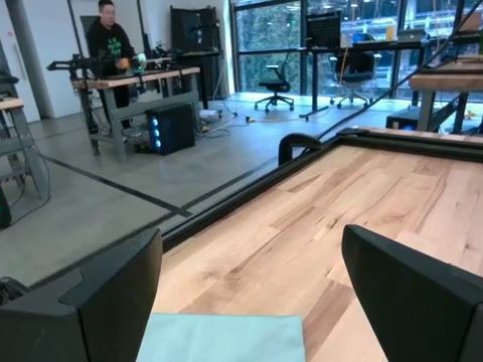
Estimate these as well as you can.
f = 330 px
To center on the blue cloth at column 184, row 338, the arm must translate left.
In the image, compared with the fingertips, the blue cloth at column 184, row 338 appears lower.
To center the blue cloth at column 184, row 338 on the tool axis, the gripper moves 4.4 centimetres left and 17.9 centimetres down.
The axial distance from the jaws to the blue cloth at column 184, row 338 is 13.4 centimetres.
